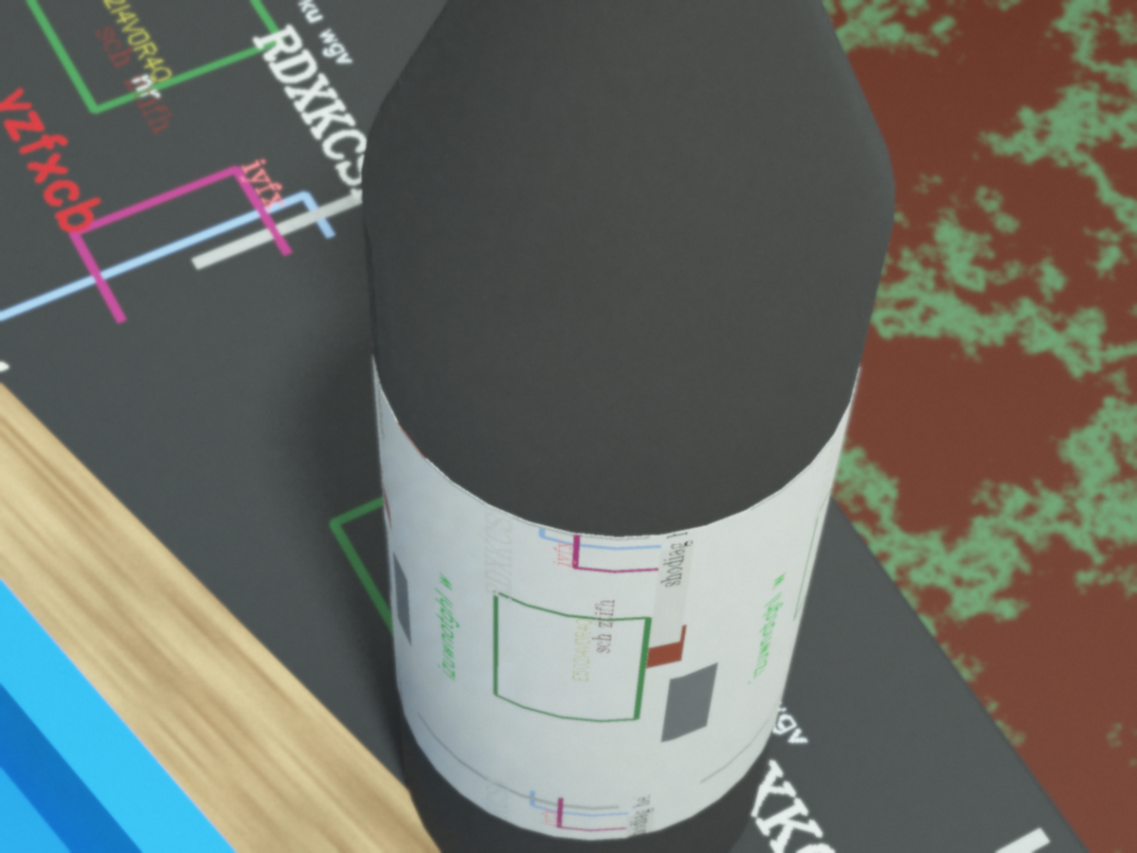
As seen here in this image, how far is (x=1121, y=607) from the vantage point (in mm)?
1462

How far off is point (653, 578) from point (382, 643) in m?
0.159

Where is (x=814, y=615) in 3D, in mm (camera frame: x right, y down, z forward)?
(54, 42, 494)

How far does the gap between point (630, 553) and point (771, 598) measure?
4.2cm

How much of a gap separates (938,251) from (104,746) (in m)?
1.293

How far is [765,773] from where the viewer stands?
472 mm

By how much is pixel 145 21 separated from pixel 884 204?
0.323 metres

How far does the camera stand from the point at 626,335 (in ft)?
0.961

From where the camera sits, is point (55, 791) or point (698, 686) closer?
point (698, 686)

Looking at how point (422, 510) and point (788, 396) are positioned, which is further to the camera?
point (422, 510)

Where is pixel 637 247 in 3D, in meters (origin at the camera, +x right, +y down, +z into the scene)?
(0.009, -0.023, 0.286)

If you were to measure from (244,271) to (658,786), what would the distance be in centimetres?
19.5

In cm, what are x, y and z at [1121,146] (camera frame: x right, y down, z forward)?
(41.4, -21.0, 168.2)

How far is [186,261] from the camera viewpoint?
0.543 m

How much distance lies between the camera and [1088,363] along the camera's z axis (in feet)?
5.152

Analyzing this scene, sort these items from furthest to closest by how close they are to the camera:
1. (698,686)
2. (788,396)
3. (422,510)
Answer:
(698,686)
(422,510)
(788,396)

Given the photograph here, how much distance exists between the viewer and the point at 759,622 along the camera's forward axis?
0.369 meters

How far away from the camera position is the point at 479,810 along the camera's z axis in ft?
1.394

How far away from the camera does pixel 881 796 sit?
0.470 meters

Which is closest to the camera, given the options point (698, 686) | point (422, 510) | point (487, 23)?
point (487, 23)

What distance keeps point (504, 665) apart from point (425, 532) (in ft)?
0.100

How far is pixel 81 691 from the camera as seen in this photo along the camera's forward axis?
395 mm
